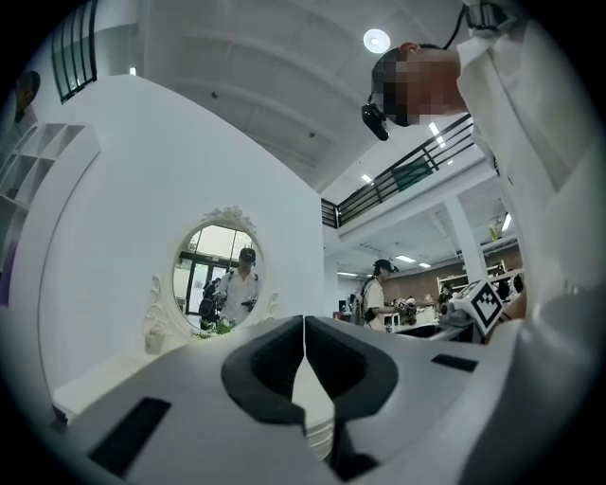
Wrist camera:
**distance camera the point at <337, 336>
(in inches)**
~3.0 inches.

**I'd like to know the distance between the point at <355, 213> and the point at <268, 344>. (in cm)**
~357.5 centimeters.

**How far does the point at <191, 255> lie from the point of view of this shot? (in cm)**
~63.5 centimeters.

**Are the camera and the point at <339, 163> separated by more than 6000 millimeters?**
Nope.

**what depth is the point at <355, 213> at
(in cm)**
~330.0 centimeters.

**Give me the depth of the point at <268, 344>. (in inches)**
~2.6 inches.

